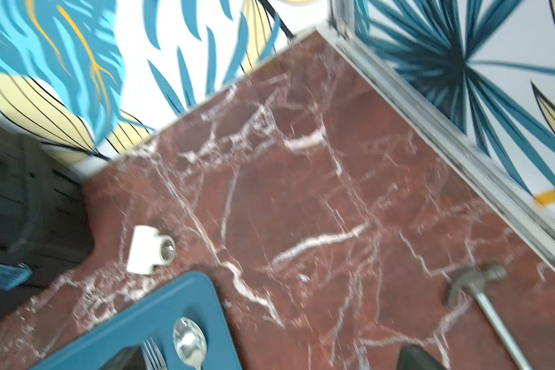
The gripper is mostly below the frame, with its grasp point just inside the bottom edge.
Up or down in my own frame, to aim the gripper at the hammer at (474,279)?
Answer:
Down.
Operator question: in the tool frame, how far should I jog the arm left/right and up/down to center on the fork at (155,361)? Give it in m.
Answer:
0.146 metres to the left, 0.233 metres down.
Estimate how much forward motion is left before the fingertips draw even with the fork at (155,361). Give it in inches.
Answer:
6.4 inches.
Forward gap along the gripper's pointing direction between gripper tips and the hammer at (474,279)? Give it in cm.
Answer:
15.2 centimetres.
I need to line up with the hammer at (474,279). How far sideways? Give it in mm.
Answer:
206 millimetres to the right.
